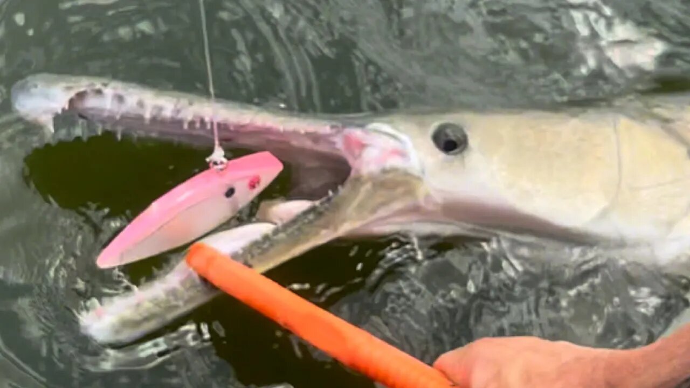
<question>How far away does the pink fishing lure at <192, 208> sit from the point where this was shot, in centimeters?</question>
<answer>107.4</answer>
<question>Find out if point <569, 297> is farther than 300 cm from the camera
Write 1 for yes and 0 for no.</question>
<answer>0</answer>
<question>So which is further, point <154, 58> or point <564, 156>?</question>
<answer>point <154, 58></answer>
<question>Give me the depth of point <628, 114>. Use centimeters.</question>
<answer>111.0</answer>
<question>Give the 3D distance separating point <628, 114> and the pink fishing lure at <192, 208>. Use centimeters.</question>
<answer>31.5</answer>
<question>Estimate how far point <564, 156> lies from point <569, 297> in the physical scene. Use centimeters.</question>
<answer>12.4</answer>
